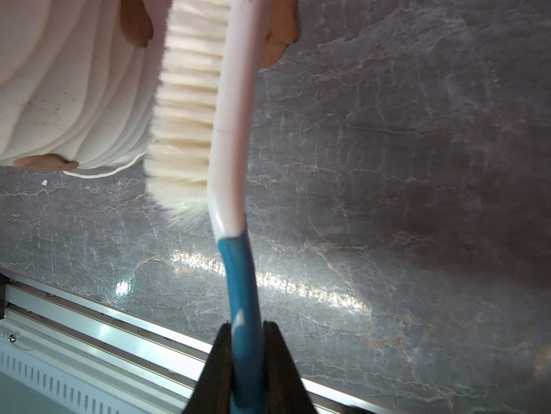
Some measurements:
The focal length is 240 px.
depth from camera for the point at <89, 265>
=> 24.1 centimeters.
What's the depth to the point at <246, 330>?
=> 7.0 centimeters.
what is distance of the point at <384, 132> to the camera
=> 19.1 centimeters.
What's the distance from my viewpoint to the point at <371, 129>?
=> 19.2 centimeters.
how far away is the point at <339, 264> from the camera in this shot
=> 20.0 centimeters.
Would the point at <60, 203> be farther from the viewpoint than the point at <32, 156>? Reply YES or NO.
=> YES.
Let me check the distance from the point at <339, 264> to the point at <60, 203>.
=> 30.4 centimeters.
